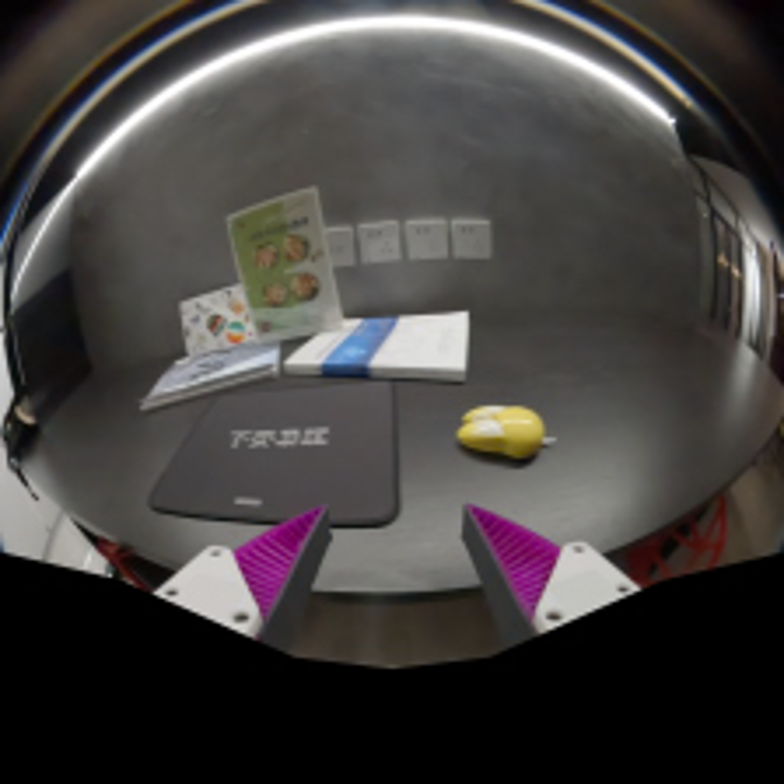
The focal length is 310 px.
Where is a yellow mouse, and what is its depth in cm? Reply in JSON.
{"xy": [502, 432], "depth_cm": 29.2}
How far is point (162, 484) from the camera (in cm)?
27.7
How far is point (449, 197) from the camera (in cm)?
56.2
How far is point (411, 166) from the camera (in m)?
0.53
